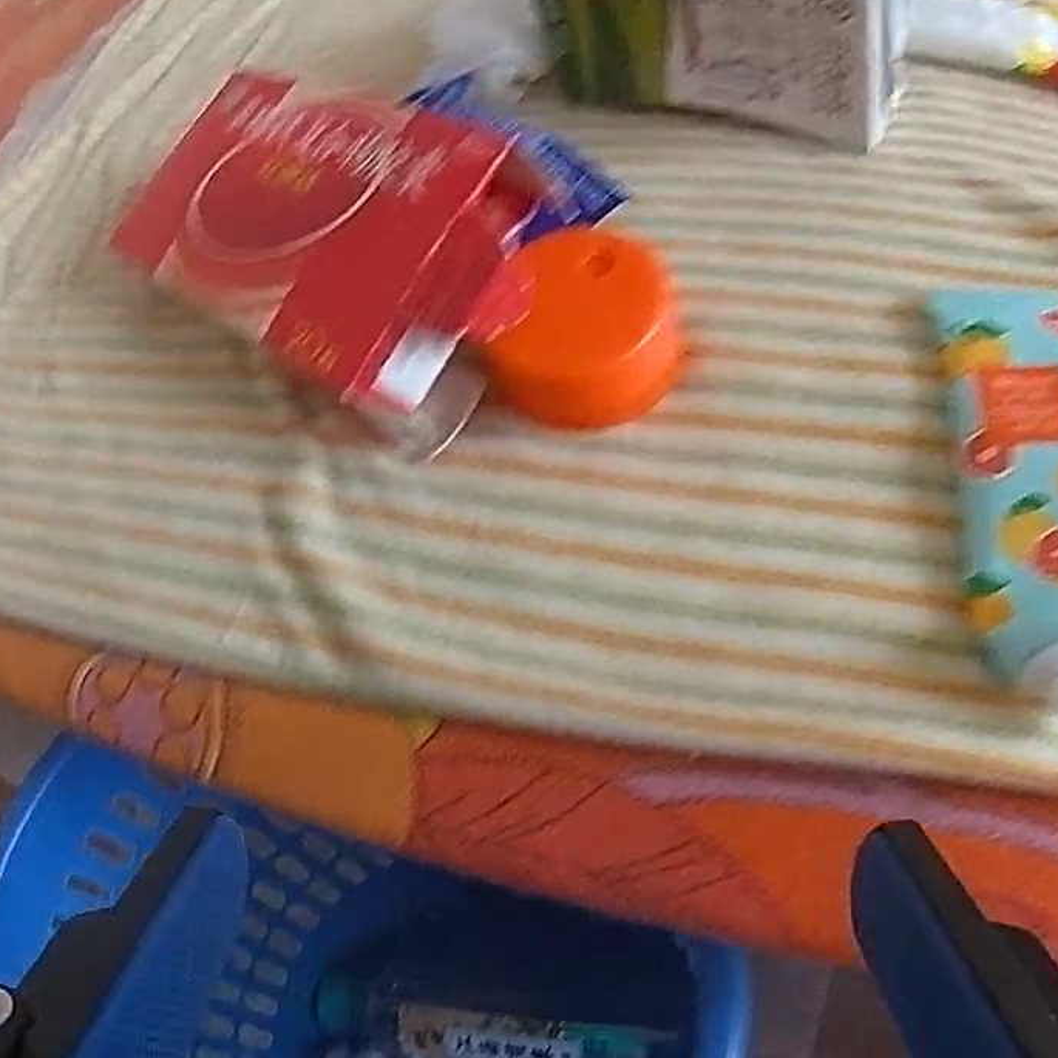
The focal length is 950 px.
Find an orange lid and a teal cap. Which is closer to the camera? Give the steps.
Orange lid: pixel (584, 331), depth ≈ 21.0 cm
Teal cap: pixel (337, 1003), depth ≈ 43.7 cm
Compare the depths: 21.0 < 43.7
Closer to the camera: orange lid
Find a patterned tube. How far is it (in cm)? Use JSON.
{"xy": [1040, 478], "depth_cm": 18.2}
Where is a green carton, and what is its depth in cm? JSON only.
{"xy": [717, 13], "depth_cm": 23.5}
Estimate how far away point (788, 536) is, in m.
0.20
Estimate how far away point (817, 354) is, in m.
0.22
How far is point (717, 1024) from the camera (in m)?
0.20
